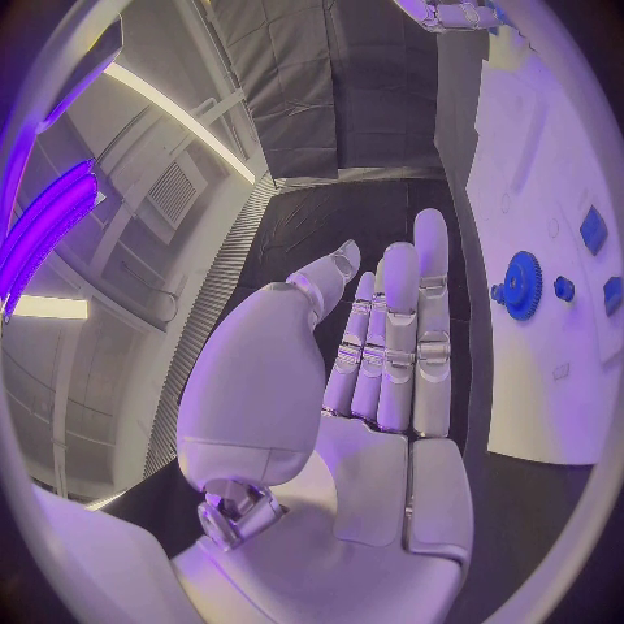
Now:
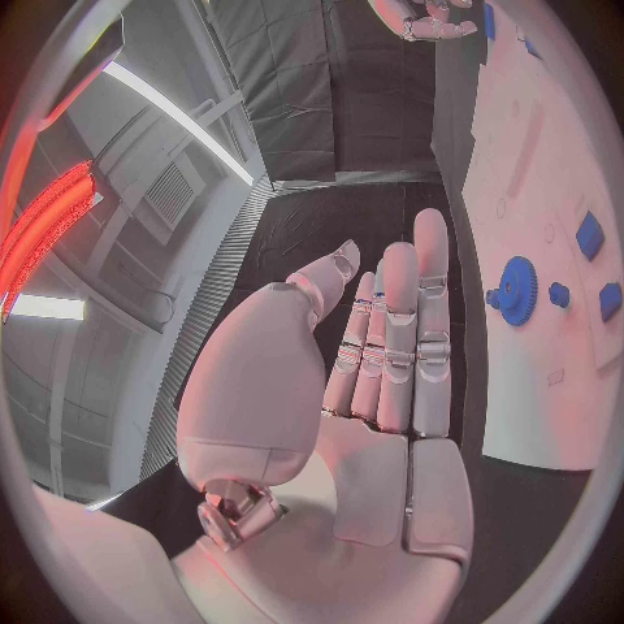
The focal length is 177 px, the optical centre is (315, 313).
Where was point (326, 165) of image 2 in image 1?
[329, 162]
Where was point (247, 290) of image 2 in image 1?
[250, 289]
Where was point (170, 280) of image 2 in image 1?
[174, 279]
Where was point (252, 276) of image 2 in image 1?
[255, 274]
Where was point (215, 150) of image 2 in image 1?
[217, 148]
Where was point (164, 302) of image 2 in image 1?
[167, 301]
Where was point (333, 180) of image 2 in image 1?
[335, 177]
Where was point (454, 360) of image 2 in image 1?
[457, 358]
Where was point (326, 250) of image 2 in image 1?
[327, 249]
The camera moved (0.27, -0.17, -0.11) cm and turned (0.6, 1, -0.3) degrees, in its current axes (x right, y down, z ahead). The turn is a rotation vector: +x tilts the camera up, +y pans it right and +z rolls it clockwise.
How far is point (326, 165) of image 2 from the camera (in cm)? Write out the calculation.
Same point in image 1: (329, 162)
Lens distortion: too large to triangulate
Depth by eye ≈ 109.6 cm
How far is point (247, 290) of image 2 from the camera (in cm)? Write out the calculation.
Same point in image 1: (250, 289)
Lens distortion: small
Without the rotation = (250, 289) rotated by (-0.6, -1, 0.3) degrees = (247, 290)
Disparity in x = 247 - 247 = 0 px, too small to triangulate
Depth by eye ≈ 100.3 cm
